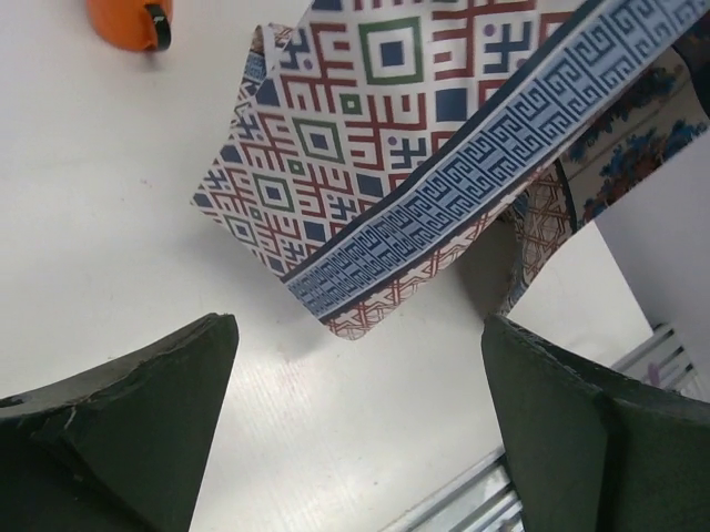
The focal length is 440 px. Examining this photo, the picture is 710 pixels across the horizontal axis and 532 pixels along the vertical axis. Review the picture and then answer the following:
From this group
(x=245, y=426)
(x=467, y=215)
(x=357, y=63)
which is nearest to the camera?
(x=357, y=63)

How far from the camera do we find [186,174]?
0.454 meters

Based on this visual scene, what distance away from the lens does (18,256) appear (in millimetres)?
372

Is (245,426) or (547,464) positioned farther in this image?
(245,426)

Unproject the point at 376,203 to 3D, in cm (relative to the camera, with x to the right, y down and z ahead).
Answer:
(1.2, -3.8, 24.4)

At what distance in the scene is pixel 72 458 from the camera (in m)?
0.067

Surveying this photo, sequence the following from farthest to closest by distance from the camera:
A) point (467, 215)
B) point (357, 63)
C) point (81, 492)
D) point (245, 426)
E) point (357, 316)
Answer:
point (245, 426) → point (357, 316) → point (467, 215) → point (357, 63) → point (81, 492)

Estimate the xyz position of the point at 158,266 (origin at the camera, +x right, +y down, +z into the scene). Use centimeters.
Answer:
(-18.9, -0.4, 41.5)

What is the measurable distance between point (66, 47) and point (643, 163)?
548 mm

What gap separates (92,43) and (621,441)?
573 mm

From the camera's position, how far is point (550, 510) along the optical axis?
0.093 meters

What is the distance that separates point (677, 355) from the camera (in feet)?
2.200

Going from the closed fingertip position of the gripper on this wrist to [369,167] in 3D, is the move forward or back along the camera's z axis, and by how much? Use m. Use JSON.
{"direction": "forward", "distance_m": 0.077}

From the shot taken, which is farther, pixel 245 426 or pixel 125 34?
pixel 125 34

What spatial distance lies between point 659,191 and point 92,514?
2.506 feet

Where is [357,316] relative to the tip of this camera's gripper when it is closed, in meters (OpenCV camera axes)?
(0.002, 0.017, 0.179)

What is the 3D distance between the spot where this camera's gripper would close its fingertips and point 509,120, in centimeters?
12.0

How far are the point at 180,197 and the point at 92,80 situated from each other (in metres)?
0.155

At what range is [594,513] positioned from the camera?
2.99 inches

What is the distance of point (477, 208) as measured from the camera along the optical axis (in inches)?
9.32

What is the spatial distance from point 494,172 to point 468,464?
0.374 meters

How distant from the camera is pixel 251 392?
0.413m

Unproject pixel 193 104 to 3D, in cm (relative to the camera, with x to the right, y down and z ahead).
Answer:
(-18.0, -18.5, 48.1)

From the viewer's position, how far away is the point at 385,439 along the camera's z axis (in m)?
0.450

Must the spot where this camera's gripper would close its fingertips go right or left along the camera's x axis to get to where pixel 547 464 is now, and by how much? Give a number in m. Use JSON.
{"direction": "right", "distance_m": 0.042}

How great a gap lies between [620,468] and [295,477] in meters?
0.388

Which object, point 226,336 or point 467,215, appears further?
point 467,215
